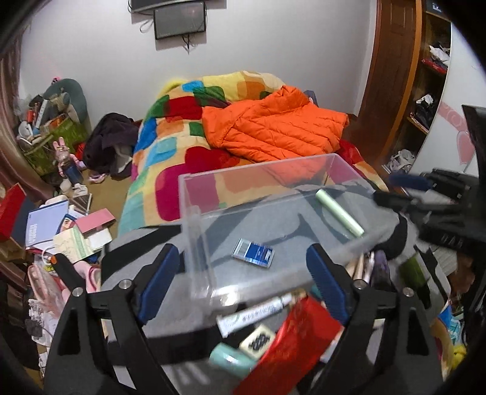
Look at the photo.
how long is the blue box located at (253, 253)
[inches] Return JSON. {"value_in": 2.0}
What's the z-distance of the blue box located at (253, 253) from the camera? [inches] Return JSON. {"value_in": 9.0}
